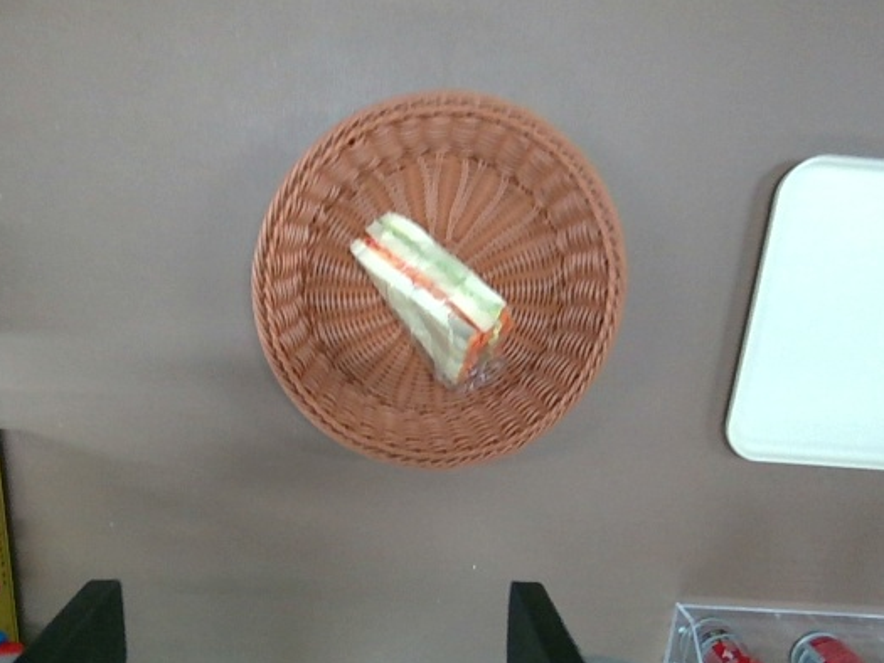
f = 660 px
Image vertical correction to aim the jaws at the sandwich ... Up.
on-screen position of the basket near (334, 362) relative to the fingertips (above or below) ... Above.
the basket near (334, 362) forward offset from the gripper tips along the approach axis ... 41.0 centimetres.
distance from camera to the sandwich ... 46.6 centimetres.
